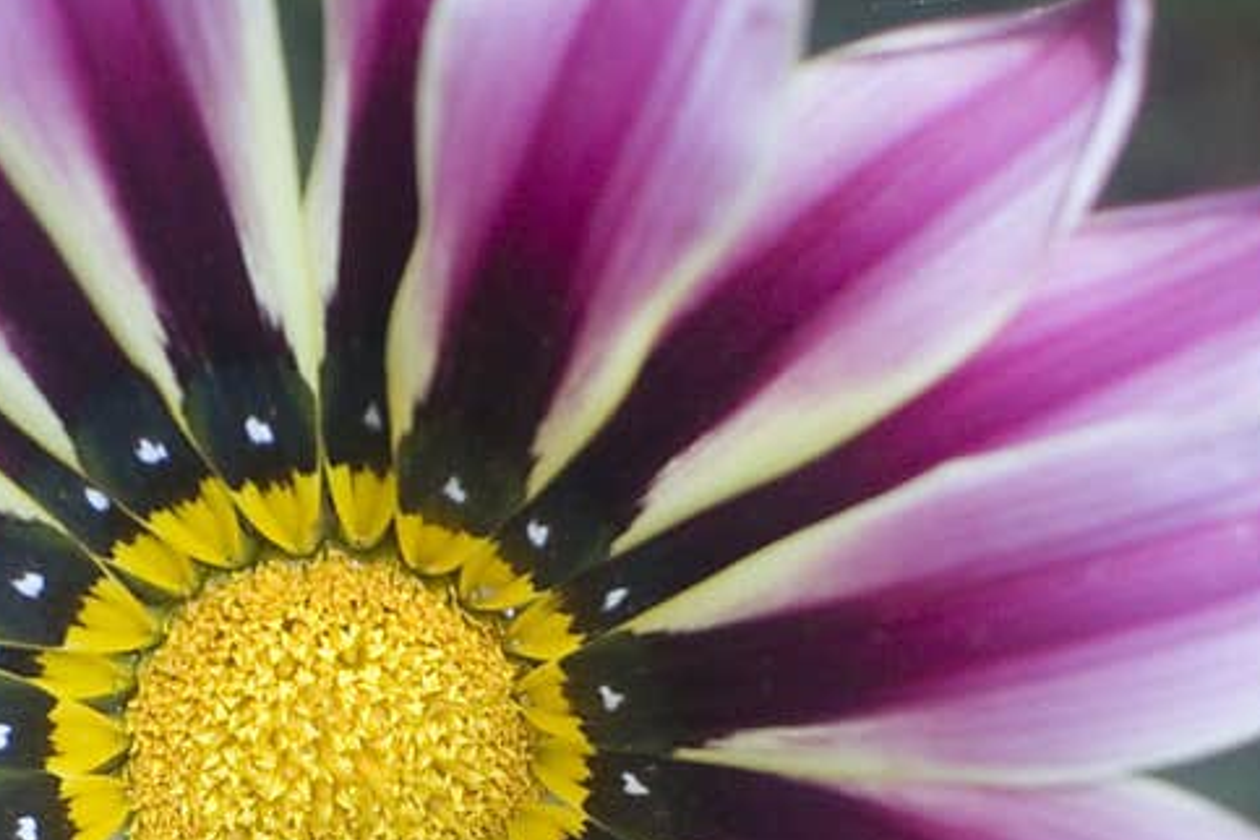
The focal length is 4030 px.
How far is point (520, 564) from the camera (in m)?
0.155
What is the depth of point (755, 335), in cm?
14.0
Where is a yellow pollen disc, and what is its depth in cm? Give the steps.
Pixel: (324, 747)
Edge pixels: (126, 768), (528, 731)
Apparent span = √((528 - 126)² + (768 - 731)²) = 404 px
Actual span ≈ 1.6 cm
Distance from the camera = focal length × actual span / apparent span = 4030 × 1.6 / 404 = 16.0 cm
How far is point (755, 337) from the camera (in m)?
0.140
